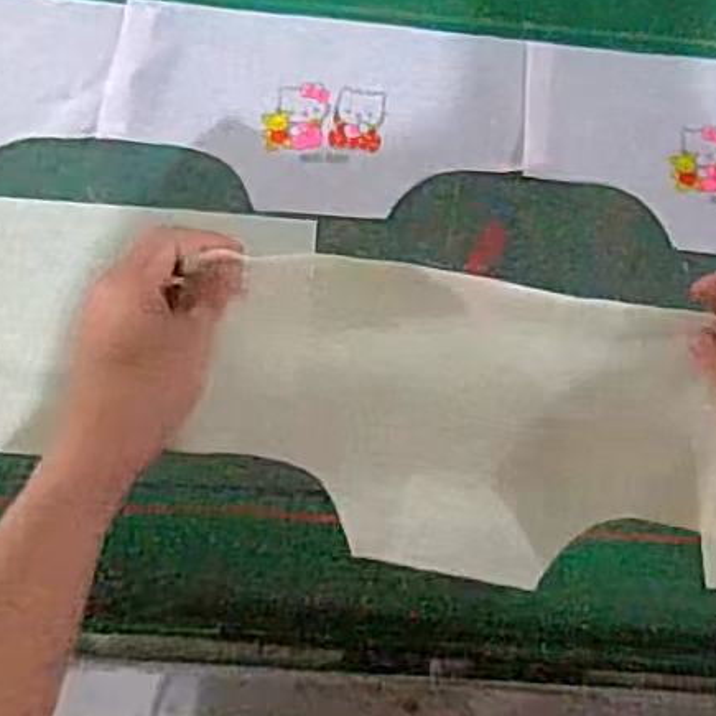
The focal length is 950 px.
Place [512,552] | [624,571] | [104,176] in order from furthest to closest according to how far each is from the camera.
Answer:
[104,176], [624,571], [512,552]

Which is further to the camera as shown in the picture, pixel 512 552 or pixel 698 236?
pixel 698 236

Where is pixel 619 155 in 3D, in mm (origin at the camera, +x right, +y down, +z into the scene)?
(186, -144, 646)

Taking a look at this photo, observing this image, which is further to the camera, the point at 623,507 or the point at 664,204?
the point at 664,204

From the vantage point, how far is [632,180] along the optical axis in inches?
25.18

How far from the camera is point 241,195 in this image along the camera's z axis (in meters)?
0.652

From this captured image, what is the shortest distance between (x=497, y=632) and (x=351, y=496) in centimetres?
15.1

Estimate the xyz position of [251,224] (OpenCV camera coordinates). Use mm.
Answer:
(-69, -90, 636)

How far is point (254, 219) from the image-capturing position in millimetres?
639

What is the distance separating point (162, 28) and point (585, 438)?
42.9cm

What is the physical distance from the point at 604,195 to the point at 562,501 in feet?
0.783

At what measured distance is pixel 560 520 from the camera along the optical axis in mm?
509

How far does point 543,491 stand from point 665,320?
0.114m

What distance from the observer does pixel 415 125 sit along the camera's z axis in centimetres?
66.0

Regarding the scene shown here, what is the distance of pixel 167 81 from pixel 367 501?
35.0 cm

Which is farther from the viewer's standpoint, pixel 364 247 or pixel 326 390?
pixel 364 247

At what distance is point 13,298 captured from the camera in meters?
0.636

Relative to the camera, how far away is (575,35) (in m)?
0.910

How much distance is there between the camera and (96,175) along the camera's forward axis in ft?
2.183

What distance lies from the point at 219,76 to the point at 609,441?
379 millimetres

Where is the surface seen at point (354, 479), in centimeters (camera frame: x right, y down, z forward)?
(0.0, 6.3, 51.3)

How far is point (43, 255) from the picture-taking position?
0.643 metres

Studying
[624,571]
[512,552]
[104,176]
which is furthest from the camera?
[104,176]
